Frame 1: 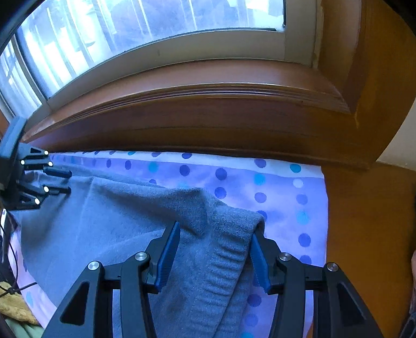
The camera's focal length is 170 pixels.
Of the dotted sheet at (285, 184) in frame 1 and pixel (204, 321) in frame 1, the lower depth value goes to pixel (204, 321) in frame 1.
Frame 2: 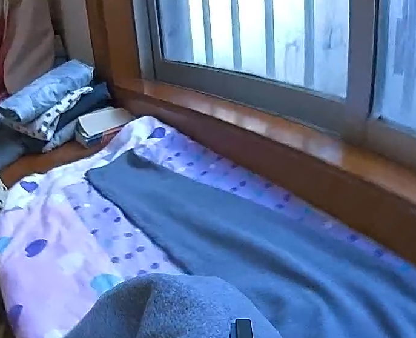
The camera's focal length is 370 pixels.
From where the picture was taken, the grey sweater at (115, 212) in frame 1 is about 16.1 cm away.
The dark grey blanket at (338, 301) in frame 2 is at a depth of 36.4 cm.
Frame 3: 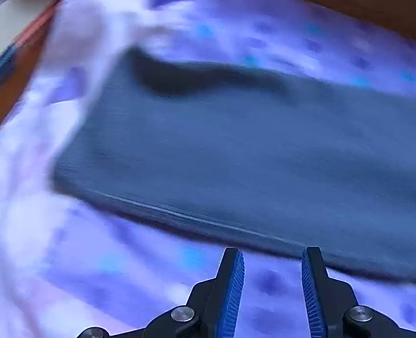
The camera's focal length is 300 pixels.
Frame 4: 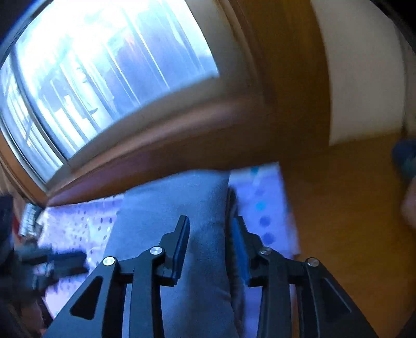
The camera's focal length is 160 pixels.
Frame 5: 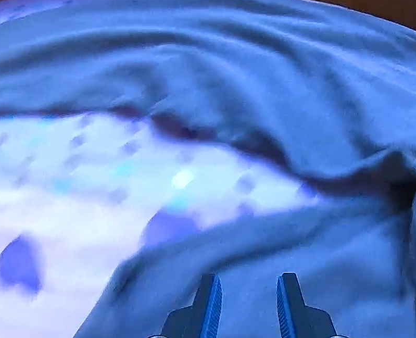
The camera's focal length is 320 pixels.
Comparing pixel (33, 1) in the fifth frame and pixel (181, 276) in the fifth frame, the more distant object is pixel (33, 1) in the fifth frame.
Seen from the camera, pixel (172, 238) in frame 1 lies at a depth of 9.4 cm.
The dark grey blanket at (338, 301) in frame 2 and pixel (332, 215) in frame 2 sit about 17.4 cm from each other.
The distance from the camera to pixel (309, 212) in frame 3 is 17.6 cm.
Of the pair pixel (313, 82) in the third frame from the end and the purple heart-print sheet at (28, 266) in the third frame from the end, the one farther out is pixel (313, 82) in the third frame from the end.
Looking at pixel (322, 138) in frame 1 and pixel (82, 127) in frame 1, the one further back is pixel (82, 127) in frame 1.
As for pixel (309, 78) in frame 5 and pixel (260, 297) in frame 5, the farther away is pixel (309, 78) in frame 5.
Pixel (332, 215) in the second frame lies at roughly 51.5 cm from the camera.
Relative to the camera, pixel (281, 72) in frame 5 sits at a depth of 28.5 cm.
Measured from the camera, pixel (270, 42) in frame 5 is 30.6 cm away.
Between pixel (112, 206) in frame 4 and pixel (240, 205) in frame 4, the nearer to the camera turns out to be pixel (240, 205) in frame 4.
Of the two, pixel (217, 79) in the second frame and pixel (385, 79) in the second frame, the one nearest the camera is pixel (385, 79) in the second frame.
